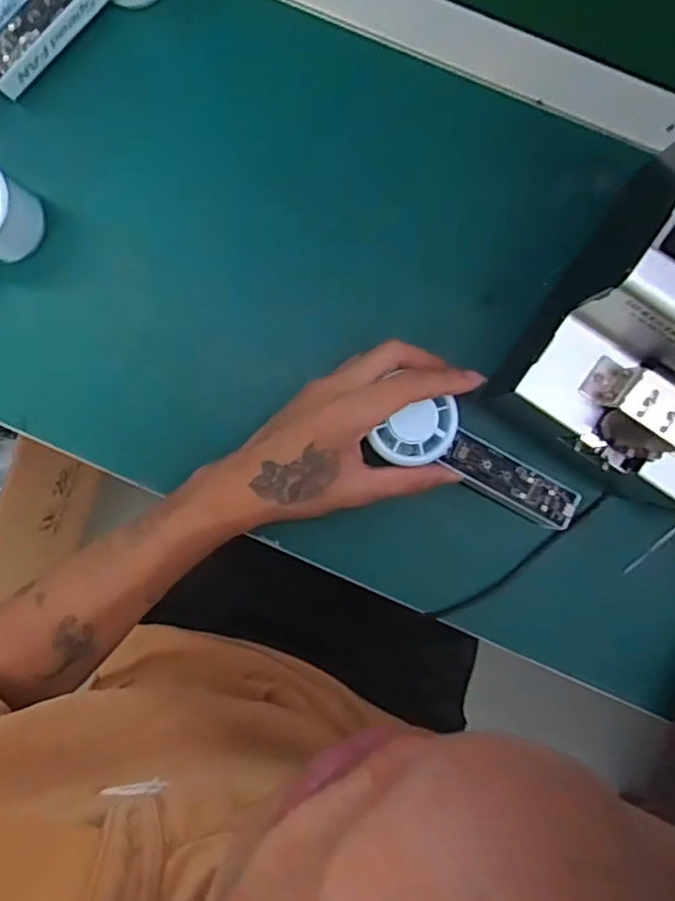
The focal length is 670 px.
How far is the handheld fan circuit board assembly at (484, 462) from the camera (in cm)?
41.4
